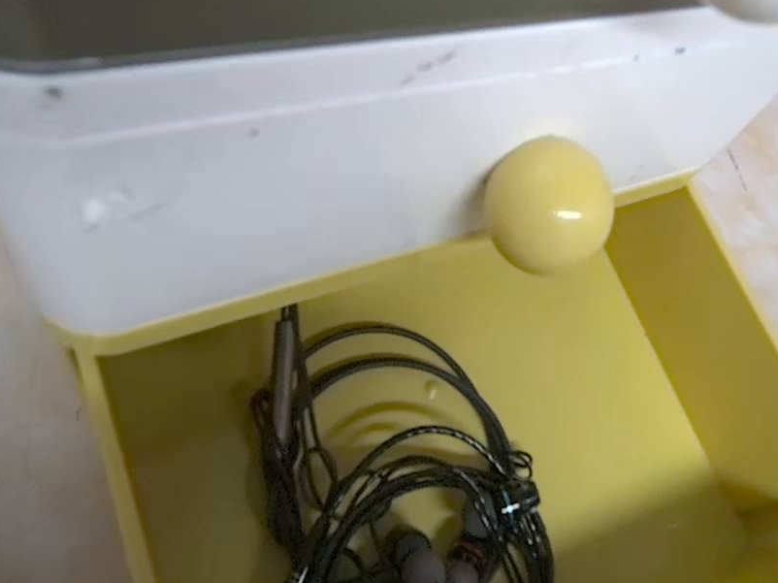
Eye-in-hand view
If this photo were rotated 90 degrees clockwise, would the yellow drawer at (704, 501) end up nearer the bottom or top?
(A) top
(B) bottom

(B)

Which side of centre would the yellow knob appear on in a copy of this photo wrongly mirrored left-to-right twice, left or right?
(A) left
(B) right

(B)

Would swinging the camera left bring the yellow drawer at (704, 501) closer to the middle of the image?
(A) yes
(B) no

(B)

